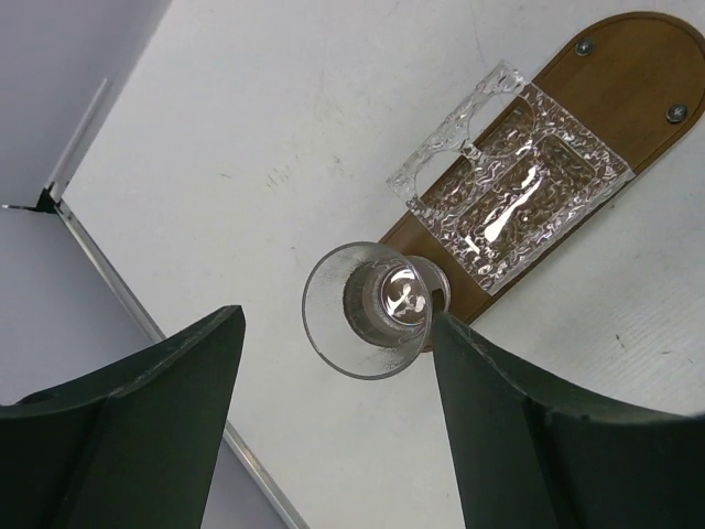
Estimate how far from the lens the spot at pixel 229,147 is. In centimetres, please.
46.0
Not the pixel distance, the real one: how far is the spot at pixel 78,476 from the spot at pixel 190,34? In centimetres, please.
52.3
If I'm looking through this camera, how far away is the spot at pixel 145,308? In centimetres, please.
51.8
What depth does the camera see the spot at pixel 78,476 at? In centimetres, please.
6.3
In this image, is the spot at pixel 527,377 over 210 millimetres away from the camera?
no
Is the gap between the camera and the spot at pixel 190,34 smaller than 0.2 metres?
no
